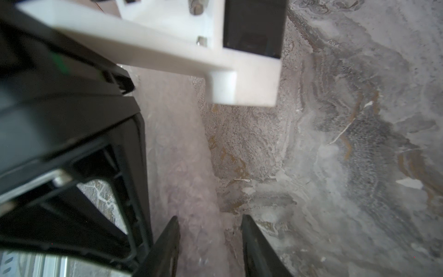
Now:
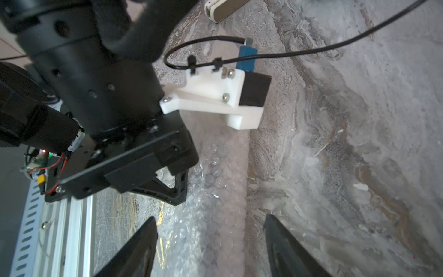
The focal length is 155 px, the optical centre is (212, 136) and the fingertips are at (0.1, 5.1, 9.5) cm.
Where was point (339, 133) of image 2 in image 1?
[366, 107]
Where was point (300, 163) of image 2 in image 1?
[310, 154]
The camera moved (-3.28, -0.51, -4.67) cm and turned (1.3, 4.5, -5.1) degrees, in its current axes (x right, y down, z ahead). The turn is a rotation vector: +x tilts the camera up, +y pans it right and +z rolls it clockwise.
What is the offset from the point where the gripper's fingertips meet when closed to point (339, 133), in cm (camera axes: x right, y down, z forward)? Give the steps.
Match in image 1: (366, 107)
Lens distortion: small
Corrected for the turn = (366, 107) rotated by (-1.3, -4.5, 5.1) degrees = (345, 125)
Disparity in y = 125 - 133 = -8 px, too small to triangulate
Depth ≈ 19.0 cm
Right of the camera = (x - centre x) × depth / focal length = (339 - 212) × 19.0 / 155 = 15.6 cm
Down from the camera = (y - centre y) × depth / focal length = (133 - 136) × 19.0 / 155 = -0.4 cm
From the fingertips = (right, down, depth) - fingertips = (15.6, -0.4, 19.0) - (0.1, 5.1, 9.5) = (15.5, -5.5, 9.5) cm
Would the fingertips close on that exact spot? no
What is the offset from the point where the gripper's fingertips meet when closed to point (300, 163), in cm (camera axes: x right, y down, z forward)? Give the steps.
Match in image 1: (310, 154)
Lens distortion: small
Corrected for the turn = (310, 154) rotated by (-1.3, -4.5, 5.1) degrees = (292, 164)
Disparity in x = 292 - 300 = -8 px, too small to triangulate
Depth ≈ 18.8 cm
Right of the camera ≈ 10.6 cm
Down from the camera ≈ 3.0 cm
From the fingertips = (right, down, depth) - fingertips = (10.6, 3.0, 18.8) - (0.1, 5.1, 9.5) = (10.5, -2.1, 9.3) cm
Would the fingertips close on that exact spot? no
